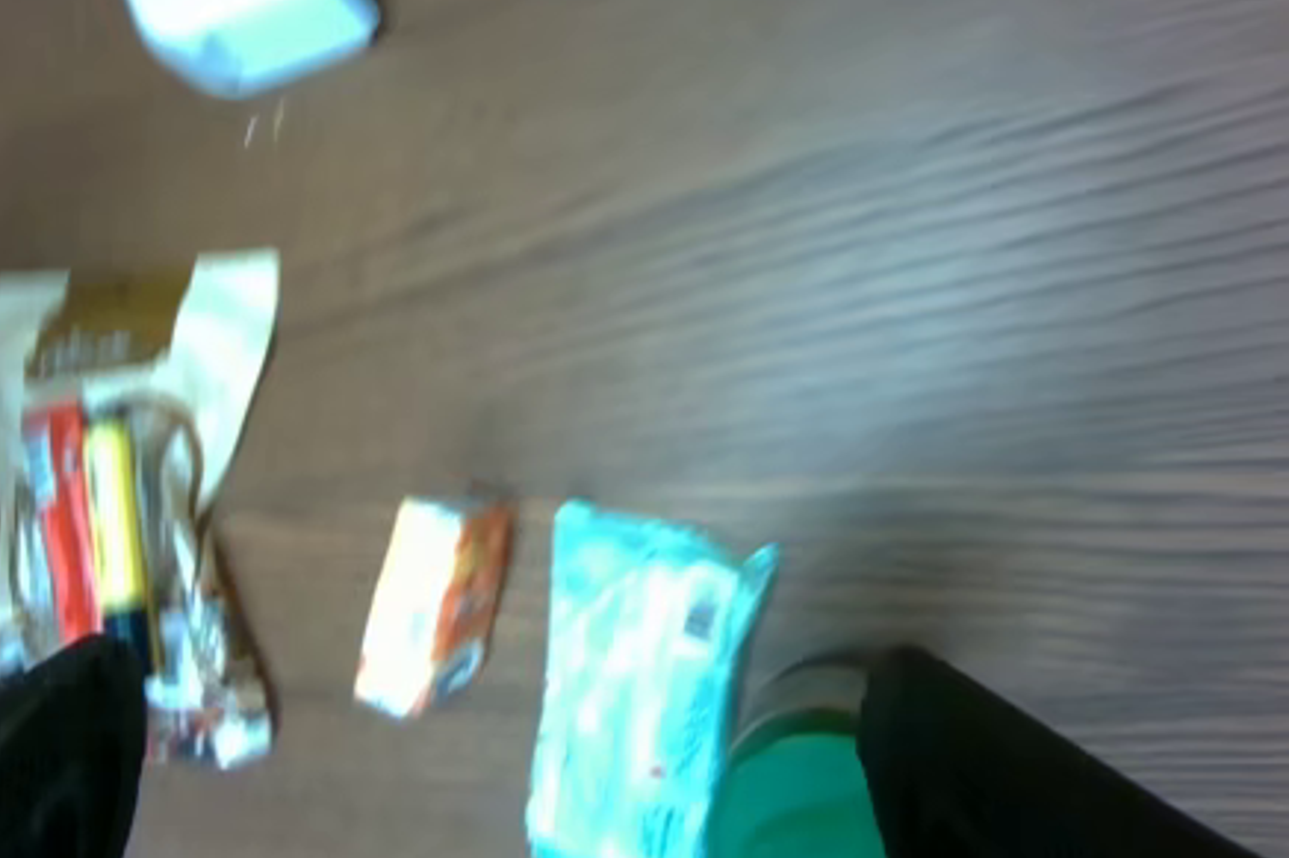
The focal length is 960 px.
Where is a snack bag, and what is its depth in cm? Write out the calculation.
Position in the image: (443, 567)
Opposite edges: (408, 716), (457, 507)
Size in the image = √((457 − 408)² + (716 − 507)²) = 215 px
Real size ≈ 7.6 cm
Distance = focal length × real size ÷ size in the image = 960 × 7.6 ÷ 215 = 33.9 cm
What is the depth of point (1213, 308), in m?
0.30
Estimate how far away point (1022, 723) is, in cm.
7.4
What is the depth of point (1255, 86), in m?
0.30
